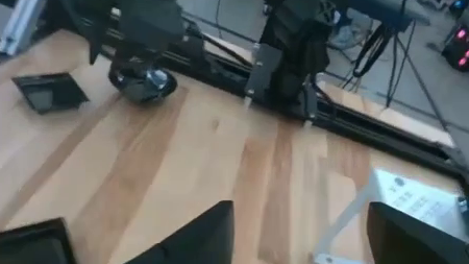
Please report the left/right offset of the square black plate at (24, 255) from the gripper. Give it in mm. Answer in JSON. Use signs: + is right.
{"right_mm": -208}

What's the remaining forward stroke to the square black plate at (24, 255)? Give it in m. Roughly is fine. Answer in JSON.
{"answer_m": 0.13}

